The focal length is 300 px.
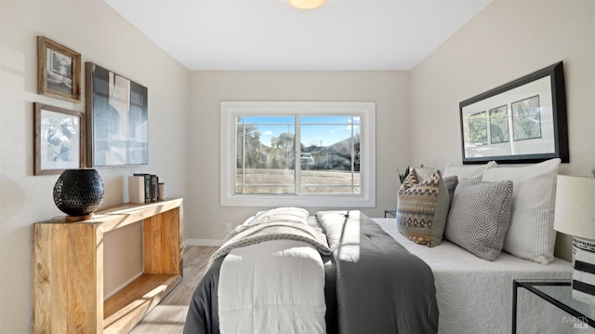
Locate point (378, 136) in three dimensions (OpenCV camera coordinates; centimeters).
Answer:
(116, -44, 423)

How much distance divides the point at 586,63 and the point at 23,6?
3249 mm

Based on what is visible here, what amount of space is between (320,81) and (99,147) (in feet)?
9.33

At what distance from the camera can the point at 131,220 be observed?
217cm

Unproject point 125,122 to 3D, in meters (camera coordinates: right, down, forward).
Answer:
(-1.56, -0.40, 2.68)

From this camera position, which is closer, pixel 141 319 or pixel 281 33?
pixel 141 319

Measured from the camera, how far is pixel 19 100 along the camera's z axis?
1716 mm

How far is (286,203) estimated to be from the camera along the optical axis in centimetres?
424

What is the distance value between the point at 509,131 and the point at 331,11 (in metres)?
1.74

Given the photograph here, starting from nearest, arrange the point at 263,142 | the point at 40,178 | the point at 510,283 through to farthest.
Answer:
the point at 510,283 → the point at 40,178 → the point at 263,142

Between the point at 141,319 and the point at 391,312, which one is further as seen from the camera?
the point at 141,319

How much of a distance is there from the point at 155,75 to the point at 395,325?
3.30 metres

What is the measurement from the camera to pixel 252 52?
355cm

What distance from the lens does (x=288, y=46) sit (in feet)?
11.1

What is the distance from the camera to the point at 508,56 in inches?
90.0

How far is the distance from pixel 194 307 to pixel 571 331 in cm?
192

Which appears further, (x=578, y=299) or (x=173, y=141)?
(x=173, y=141)

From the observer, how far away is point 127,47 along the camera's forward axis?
110 inches

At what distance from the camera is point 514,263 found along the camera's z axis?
166cm

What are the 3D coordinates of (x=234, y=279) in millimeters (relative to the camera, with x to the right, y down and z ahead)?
(-311, 557, 1471)

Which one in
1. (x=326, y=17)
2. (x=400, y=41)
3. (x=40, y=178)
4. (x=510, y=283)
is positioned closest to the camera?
(x=510, y=283)

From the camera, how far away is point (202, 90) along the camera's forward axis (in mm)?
4250

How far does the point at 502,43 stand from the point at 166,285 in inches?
138
